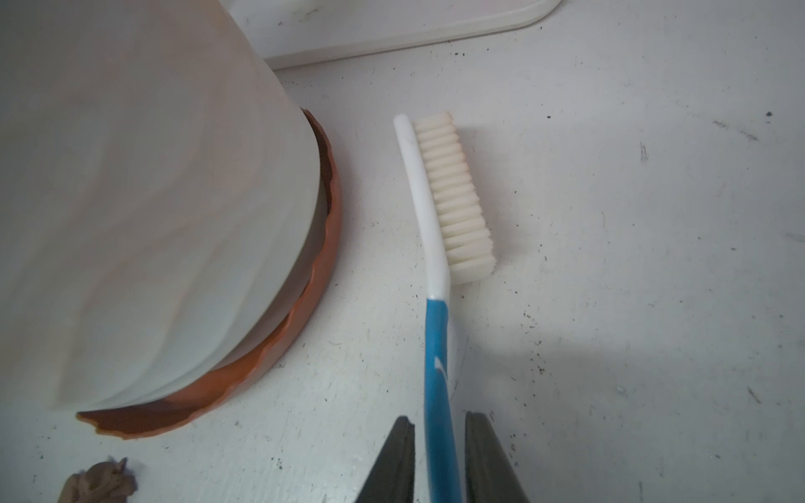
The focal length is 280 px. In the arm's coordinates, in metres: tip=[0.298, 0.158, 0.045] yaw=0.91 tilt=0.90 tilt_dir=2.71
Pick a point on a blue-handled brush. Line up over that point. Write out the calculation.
Blue-handled brush: pixel (457, 242)
Spot straight below the gripper: (428, 421)
Error right in the picture ≈ 0.012 m
Error up in the picture ≈ 0.064 m
Picture right, in the arm's axes = (cos(yaw), sin(yaw)) = (cos(0.91), sin(0.91)) = (0.614, 0.790)
Picture up, in the arm's axes = (-sin(yaw), cos(yaw)) = (-0.790, 0.614)
Move = error right × picture right + error up × picture up = 0.012 × (0.614, 0.790) + 0.064 × (-0.790, 0.614) = (-0.043, 0.049) m
Goal = tip + move = (0.298, 0.158) + (-0.043, 0.049) = (0.255, 0.207) m
Length of the move = √((-0.043)² + 0.049²) = 0.065 m
Lined up already (within 0.02 m)? 0.065 ≥ 0.02, so no
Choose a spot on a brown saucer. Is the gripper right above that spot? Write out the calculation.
Brown saucer: pixel (146, 420)
Spot straight below the gripper: (428, 421)
Error right in the picture ≈ -0.148 m
Error up in the picture ≈ -0.006 m
Picture right, in the arm's axes = (cos(yaw), sin(yaw)) = (cos(0.91), sin(0.91)) = (0.614, 0.790)
Picture up, in the arm's axes = (-sin(yaw), cos(yaw)) = (-0.790, 0.614)
Move = error right × picture right + error up × picture up = -0.148 × (0.614, 0.790) + (-0.006) × (-0.790, 0.614) = (-0.086, -0.121) m
Goal = tip + move = (0.298, 0.158) + (-0.086, -0.121) = (0.212, 0.037) m
Length of the move = √((-0.086)² + (-0.121)²) = 0.148 m
Lined up (within 0.02 m)? 0.148 ≥ 0.02, so no
